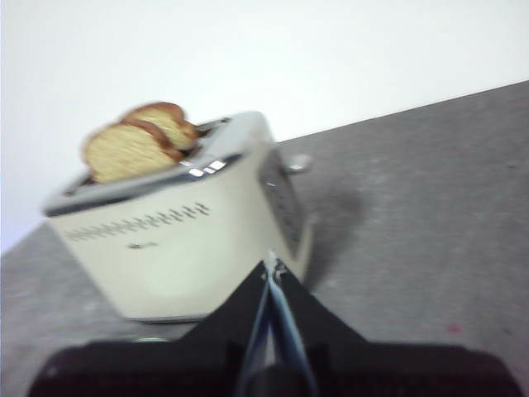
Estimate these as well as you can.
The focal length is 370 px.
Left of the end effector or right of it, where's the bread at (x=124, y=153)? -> left
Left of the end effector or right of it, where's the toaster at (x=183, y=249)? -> left
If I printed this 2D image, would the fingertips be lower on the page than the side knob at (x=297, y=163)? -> yes
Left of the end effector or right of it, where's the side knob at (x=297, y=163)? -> right
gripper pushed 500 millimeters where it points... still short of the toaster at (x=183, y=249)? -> no
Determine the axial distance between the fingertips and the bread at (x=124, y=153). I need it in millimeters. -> 236 millimeters
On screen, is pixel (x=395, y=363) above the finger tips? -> no
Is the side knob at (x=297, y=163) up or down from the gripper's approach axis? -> down
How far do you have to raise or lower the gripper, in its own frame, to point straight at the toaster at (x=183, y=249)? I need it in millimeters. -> down: 101 millimeters
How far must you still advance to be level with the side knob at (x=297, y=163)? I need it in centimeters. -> 26.3 centimeters
